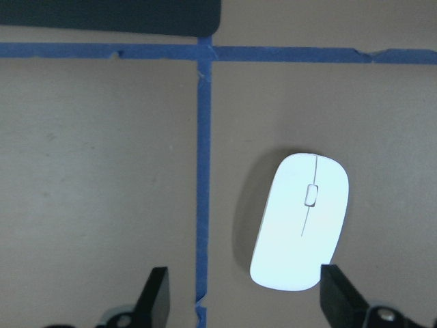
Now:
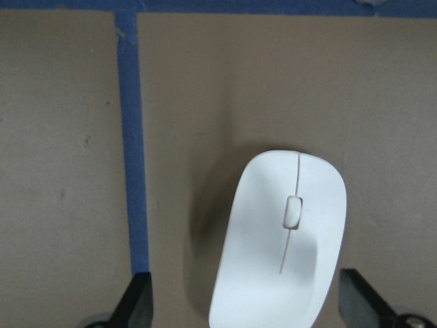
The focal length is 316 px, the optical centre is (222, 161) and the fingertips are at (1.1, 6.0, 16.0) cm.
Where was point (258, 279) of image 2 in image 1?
[286, 242]
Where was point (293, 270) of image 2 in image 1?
[311, 235]
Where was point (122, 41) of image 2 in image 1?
[201, 79]
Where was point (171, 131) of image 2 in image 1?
[229, 138]
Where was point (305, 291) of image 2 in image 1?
[318, 252]
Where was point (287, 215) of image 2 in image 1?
[307, 197]
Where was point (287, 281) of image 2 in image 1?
[306, 242]
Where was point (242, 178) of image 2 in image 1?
[278, 171]
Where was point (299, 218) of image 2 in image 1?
[315, 199]
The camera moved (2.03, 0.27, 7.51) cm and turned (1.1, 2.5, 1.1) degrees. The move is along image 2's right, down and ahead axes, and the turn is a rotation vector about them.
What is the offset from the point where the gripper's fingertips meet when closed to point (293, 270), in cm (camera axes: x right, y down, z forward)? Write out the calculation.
Same point in image 1: (311, 235)
Lens distortion: small
Corrected for the turn = (311, 235) rotated by (-1.1, -2.5, -1.1) degrees = (298, 239)
Parallax in y = 239 - 270 = -31 px
Pixels from centre = 239 - 161 = 78 px
Depth = (focal length * move down - pixels from centre * move ahead) / parallax = (316 * 0.27 - 78 * 7.51) / (-31) = (85.32 - 585.78) / (-31) = -500.46 / (-31) = 16.1 cm
Right of the camera = (x - centre x) * depth / focal length = (293 - 222) * 16.1 / 316 = 3.6 cm
Down from the camera = (y - centre y) * depth / focal length = (270 - 161) * 16.1 / 316 = 5.6 cm
Offset = (right, down, depth) - fingertips = (3.6, 5.6, 16.1) - (1.1, 6.0, 16.0) = (2.5, -0.4, 0.1) cm
If I closed now, would that point be between the fingertips? maybe
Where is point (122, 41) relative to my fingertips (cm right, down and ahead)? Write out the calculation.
Same point in image 1: (201, 79)
Lens distortion: small
Corrected for the turn = (201, 79) rotated by (-1.1, -2.5, -1.1) degrees = (186, 86)
Parallax in x = 186 - 122 = 64 px
Pixels from centre = 186 - 222 = -36 px
Depth = (focal length * move right - pixels from centre * move ahead) / parallax = (316 * 2.03 - (-36) * 7.51) / 64 = (641.48 - (-270.36)) / 64 = 911.84 / 64 = 14.2 cm
Right of the camera = (x - centre x) * depth / focal length = (122 - 222) * 14.2 / 316 = -4.5 cm
Down from the camera = (y - centre y) * depth / focal length = (41 - 161) * 14.2 / 316 = -5.4 cm
Offset = (right, down, depth) - fingertips = (-4.5, -5.4, 14.2) - (1.1, 6.0, 16.0) = (-5.6, -11.4, -1.8) cm
If I closed now, would that point be between the fingertips? no
